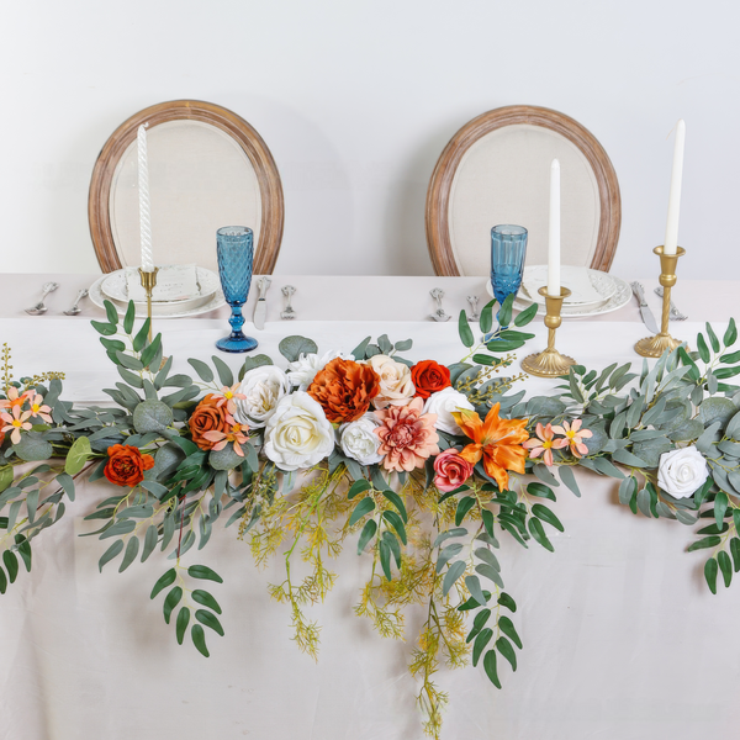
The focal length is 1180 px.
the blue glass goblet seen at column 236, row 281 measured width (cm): 5
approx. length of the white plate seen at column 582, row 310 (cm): 28
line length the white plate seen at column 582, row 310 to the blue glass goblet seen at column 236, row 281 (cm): 66
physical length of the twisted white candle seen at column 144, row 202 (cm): 23
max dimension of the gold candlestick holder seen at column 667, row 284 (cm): 20
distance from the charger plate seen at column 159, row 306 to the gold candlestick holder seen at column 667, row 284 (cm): 95
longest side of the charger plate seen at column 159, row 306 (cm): 26
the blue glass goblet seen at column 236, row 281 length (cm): 22
